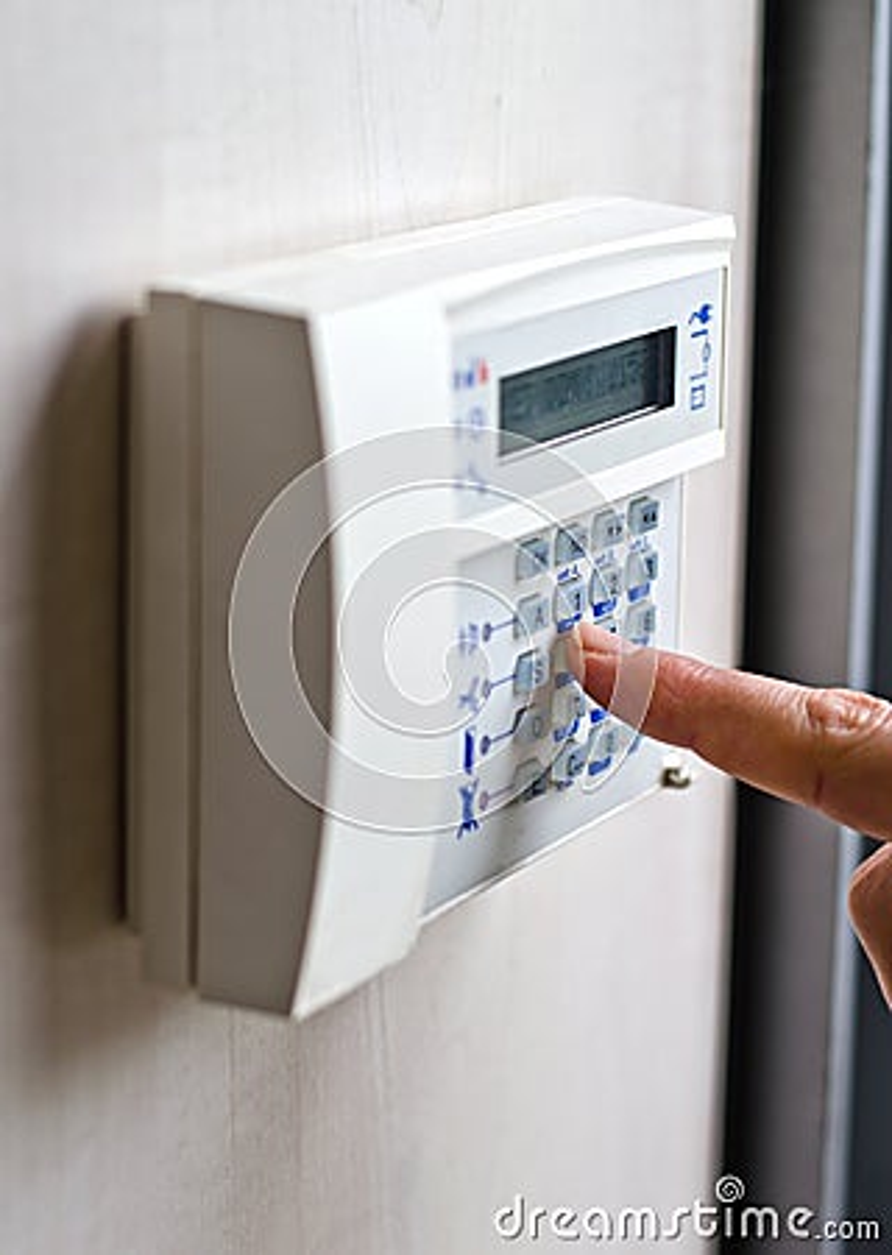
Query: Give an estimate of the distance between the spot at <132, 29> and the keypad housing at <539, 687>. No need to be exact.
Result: 6 inches.
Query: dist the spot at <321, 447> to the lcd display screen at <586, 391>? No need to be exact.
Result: 4 inches.
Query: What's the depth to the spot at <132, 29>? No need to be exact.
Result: 23 inches.
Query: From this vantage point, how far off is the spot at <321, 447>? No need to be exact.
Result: 22 inches.
